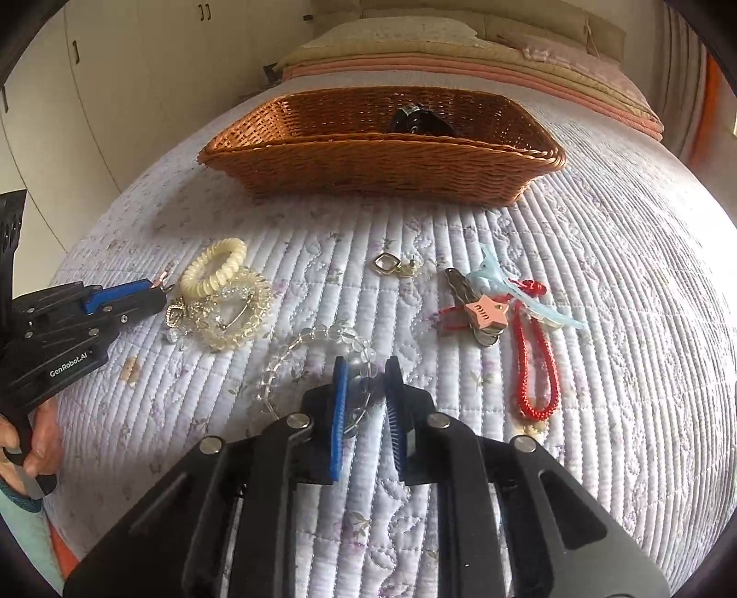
1. Tell me the distance from the camera to the point at [371, 404].
It's about 122mm away.
2. How far does the camera sit from the point at [293, 155]?
It's 168mm away.
3. What's the depth to the point at [494, 183]?
Depth: 174mm.
4. Can you estimate how far the point at [293, 155] is from the point at [494, 183]?
~139mm
5. which of the point at [477, 117] and the point at [505, 92] does the camera see from farther away
It would be the point at [505, 92].
